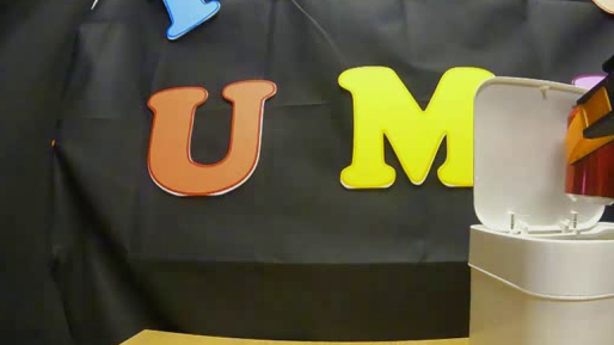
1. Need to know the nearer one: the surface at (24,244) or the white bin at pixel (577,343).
white bin at pixel (577,343)
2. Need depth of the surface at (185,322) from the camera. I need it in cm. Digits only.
74.0
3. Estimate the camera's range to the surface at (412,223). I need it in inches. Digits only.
27.7
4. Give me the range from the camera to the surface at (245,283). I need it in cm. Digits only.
73.0
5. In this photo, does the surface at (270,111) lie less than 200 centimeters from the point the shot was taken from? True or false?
true
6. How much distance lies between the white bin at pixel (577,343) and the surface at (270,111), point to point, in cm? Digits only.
74.3
